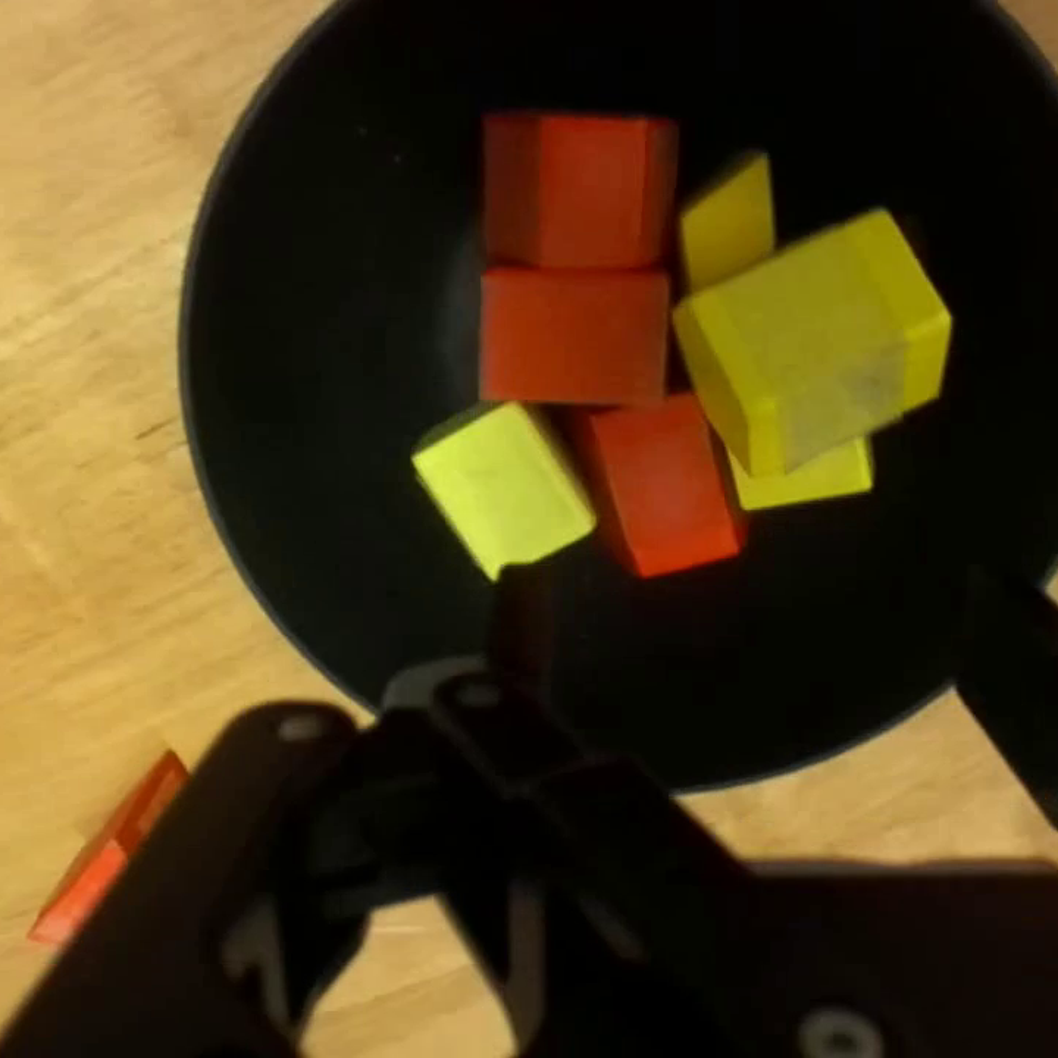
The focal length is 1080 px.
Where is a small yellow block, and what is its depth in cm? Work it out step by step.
Pixel: (498, 479)
Edge pixels: (463, 414), (543, 556)
Size in pixels = sqrt((543 - 463)^2 + (556 - 414)^2) = 163 px
Physical size ≈ 3.6 cm
Depth = focal length * physical size / size in pixels = 1080 * 3.6 / 163 = 23.9 cm
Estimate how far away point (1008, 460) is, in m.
0.22
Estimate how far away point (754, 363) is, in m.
0.20
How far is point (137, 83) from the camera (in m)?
0.24
